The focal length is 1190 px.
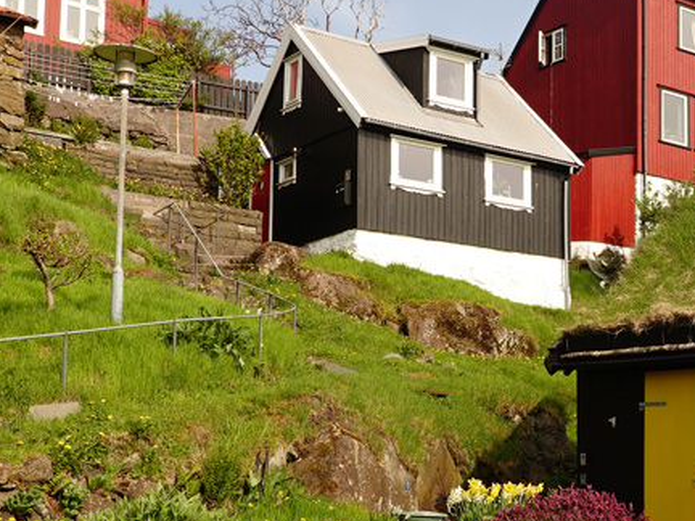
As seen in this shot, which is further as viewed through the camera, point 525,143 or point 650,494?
point 525,143

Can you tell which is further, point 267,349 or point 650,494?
point 267,349

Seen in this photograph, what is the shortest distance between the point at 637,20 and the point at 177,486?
80.6ft

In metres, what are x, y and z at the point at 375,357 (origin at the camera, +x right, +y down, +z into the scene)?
(0.53, 1.77, 21.69)

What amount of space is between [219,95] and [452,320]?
15.5 meters

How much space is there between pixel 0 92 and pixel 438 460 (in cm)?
1646

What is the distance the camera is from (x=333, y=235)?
3002 cm

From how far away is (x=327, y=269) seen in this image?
27.3 m

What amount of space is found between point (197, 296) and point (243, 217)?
24.9 feet

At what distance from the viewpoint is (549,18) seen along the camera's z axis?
36.9 meters

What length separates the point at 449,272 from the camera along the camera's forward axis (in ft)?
99.2

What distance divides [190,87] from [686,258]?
24.1 m

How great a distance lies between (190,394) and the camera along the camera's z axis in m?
16.4

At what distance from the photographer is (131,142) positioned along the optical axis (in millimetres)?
34363

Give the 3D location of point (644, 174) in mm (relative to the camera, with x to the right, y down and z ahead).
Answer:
(8492, -2486, 33699)

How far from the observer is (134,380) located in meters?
16.6

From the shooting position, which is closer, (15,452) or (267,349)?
(15,452)

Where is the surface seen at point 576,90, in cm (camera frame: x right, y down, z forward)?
(688, -508, 3569)

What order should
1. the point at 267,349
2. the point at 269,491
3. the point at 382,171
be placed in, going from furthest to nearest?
1. the point at 382,171
2. the point at 267,349
3. the point at 269,491

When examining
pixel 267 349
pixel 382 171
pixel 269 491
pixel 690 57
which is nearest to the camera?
pixel 269 491

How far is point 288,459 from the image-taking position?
50.2ft

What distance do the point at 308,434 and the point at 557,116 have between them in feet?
74.0

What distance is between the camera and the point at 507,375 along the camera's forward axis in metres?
22.5
